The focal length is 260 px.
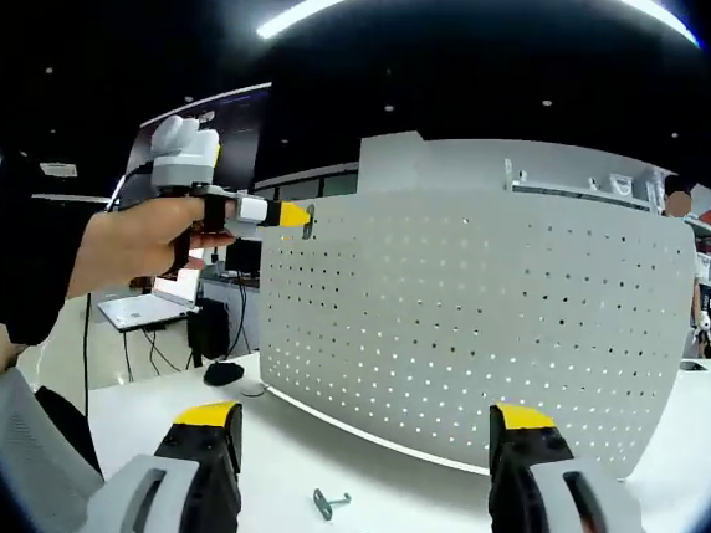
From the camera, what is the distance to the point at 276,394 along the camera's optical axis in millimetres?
467

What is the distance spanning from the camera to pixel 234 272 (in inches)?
110.22

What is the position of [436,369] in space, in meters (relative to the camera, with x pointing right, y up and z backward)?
(0.103, -0.129, -0.302)

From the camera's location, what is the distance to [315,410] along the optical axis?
426 mm

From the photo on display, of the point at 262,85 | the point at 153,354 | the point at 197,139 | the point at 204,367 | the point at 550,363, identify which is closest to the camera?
the point at 197,139

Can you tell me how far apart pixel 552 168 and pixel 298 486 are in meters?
3.178

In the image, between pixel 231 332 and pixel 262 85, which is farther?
pixel 231 332

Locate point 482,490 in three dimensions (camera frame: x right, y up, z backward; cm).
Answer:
(16.5, -28.4, -21.5)

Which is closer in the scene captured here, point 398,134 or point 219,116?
point 219,116

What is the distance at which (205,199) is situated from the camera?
0.207 metres

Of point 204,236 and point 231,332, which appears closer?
point 204,236

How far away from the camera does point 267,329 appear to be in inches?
18.85

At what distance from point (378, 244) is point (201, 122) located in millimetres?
687

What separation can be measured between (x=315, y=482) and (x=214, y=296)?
9.141 feet

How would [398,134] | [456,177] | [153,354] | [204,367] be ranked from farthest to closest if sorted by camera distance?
1. [398,134]
2. [456,177]
3. [153,354]
4. [204,367]

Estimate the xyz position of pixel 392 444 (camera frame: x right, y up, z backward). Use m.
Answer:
(0.056, -0.273, -0.336)

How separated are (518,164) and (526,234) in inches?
111.20

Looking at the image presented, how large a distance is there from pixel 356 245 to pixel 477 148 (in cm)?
292.2

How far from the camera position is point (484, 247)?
27.7 cm

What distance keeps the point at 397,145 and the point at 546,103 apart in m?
1.821

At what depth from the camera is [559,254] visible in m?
0.227

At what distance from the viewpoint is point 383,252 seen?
34.8 centimetres

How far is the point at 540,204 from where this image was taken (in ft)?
0.788
